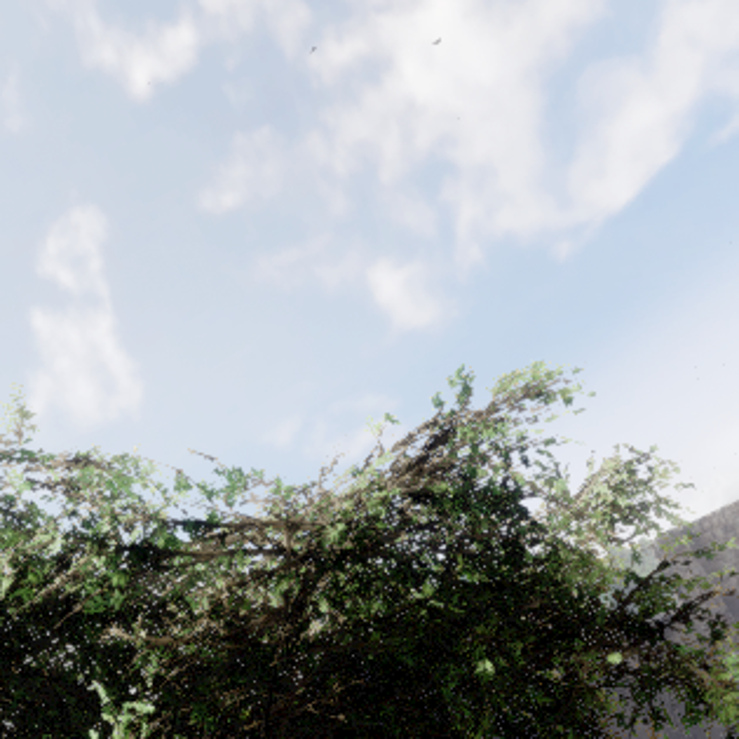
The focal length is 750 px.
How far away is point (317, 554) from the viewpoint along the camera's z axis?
163 inches

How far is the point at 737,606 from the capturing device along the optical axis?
122 ft

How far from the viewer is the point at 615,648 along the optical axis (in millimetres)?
5570

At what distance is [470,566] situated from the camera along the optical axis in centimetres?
616
